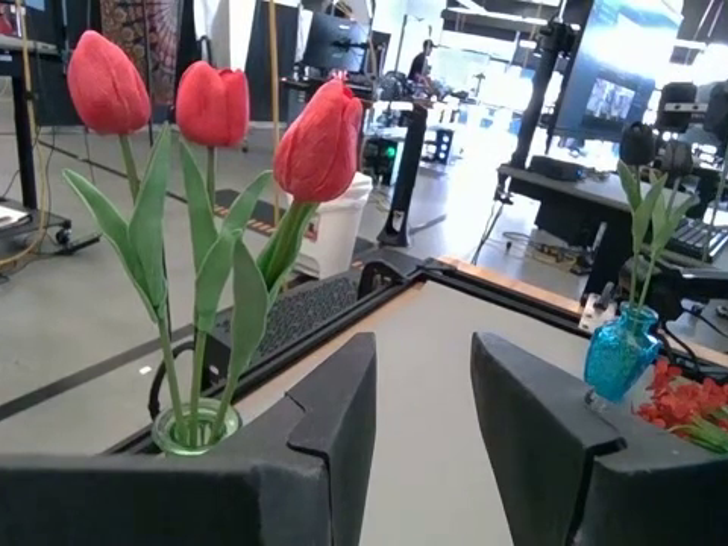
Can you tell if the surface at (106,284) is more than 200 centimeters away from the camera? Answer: yep
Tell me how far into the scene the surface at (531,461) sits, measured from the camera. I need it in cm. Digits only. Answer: 7.4
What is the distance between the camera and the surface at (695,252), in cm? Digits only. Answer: 110.6
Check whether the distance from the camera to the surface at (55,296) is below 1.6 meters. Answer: nope
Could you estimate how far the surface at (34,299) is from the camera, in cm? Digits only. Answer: 221.1
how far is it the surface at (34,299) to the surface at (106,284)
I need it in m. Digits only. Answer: 0.319
